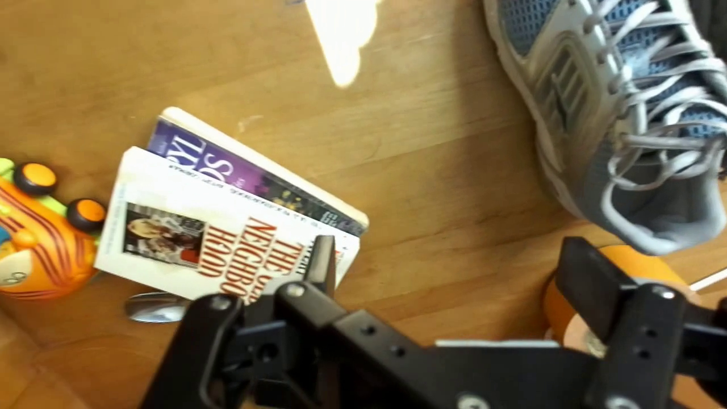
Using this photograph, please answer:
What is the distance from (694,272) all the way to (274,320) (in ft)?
1.488

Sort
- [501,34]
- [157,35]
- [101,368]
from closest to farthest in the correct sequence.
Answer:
[501,34] < [157,35] < [101,368]

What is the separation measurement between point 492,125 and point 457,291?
17.0 cm

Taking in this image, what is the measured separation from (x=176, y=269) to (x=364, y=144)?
180 millimetres

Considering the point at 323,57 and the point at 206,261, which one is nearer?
the point at 323,57

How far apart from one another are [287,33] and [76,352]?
1.273ft

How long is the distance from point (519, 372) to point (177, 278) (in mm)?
311

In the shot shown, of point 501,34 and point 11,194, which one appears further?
point 11,194

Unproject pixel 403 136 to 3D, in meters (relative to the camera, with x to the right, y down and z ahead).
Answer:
(0.029, -0.055, 0.329)

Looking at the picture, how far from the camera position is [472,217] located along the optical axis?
14.48 inches

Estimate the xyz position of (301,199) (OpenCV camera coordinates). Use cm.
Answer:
(-5.0, -0.5, 32.2)

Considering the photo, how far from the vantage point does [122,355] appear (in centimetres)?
42.8

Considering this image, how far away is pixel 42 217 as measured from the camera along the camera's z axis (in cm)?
31.7

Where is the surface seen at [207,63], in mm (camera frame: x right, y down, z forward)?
(-115, -102, 300)

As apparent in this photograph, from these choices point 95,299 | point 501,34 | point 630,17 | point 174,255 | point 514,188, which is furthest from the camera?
point 95,299

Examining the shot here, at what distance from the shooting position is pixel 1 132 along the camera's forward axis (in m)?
0.320

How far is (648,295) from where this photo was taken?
0.373 ft

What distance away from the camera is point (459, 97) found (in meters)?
0.314

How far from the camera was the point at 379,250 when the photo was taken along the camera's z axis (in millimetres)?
382

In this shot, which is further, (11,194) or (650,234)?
(11,194)

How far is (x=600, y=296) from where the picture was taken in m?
0.130

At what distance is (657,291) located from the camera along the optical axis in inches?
4.53

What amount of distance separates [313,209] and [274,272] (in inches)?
2.41
